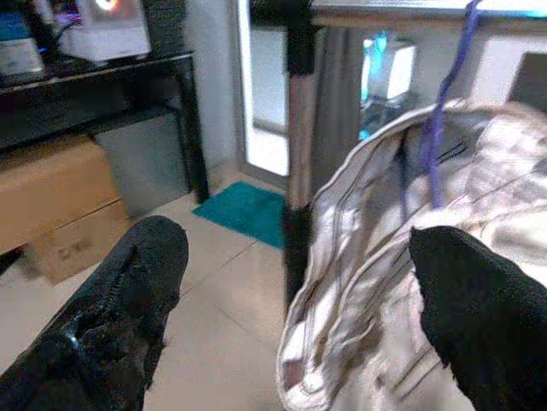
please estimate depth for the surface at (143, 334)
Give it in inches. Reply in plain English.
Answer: The surface at (143, 334) has a depth from the camera of 2.9 in.
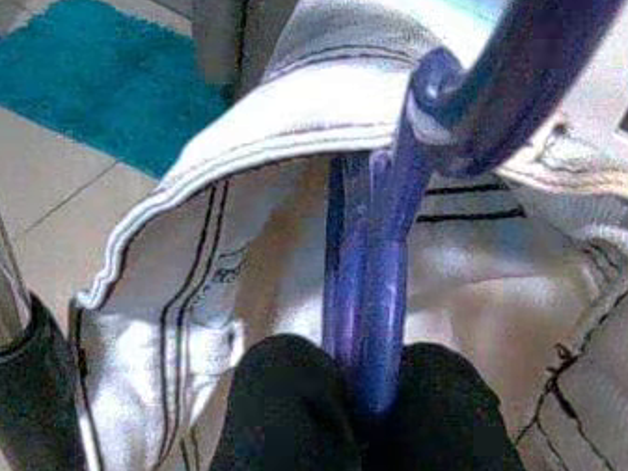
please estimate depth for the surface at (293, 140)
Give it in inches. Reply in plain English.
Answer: The surface at (293, 140) has a depth from the camera of 4.2 in.
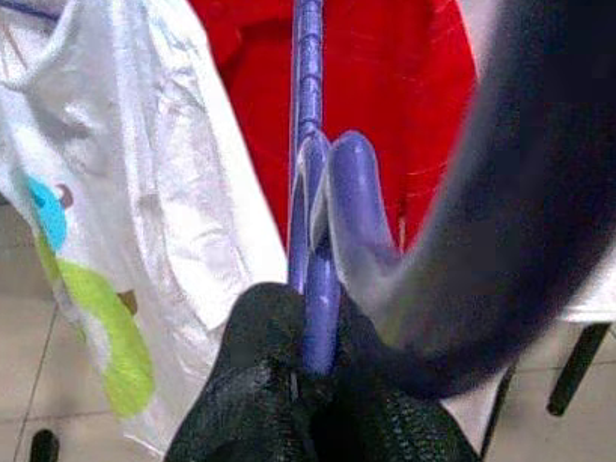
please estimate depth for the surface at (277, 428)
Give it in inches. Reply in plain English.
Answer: The surface at (277, 428) has a depth from the camera of 2.4 in.
